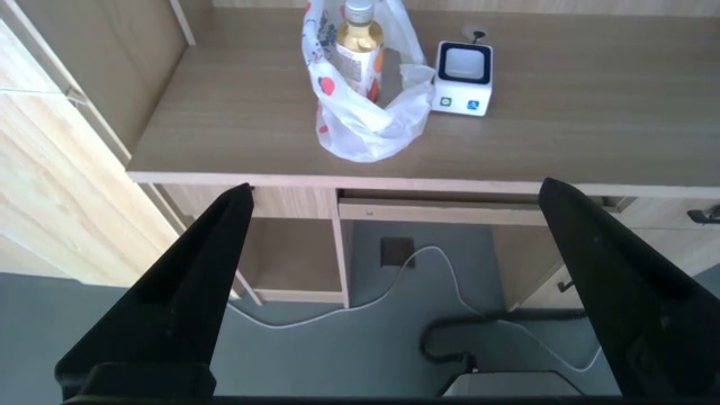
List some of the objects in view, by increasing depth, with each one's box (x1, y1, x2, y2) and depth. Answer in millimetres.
1. white cable: [0, 87, 88, 107]; 502 mm
2. white plastic bag: [302, 0, 435, 162]; 518 mm
3. bottle: [336, 0, 384, 102]; 518 mm
4. white electronic device: [432, 42, 493, 116]; 597 mm
5. brown floor socket: [380, 237, 415, 268]; 1277 mm

